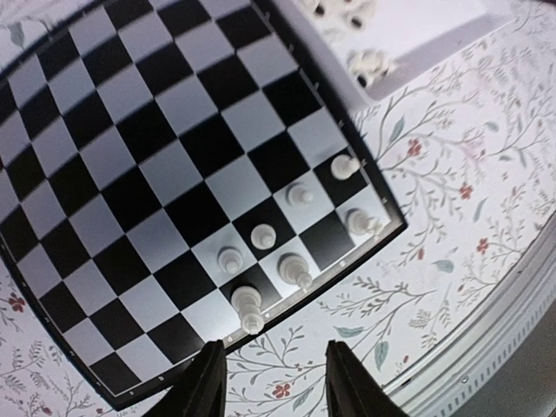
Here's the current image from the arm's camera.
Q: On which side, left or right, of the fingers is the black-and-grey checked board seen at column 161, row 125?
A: Left, that's it.
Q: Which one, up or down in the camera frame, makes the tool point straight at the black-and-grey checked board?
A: Up, in its own frame.
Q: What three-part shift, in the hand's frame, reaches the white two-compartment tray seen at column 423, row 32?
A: About 0.139 m right, 0.137 m up and 0.211 m forward.
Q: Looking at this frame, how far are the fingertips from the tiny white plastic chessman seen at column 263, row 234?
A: Close to 0.098 m.
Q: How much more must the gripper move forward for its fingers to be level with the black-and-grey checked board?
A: Still 0.118 m.
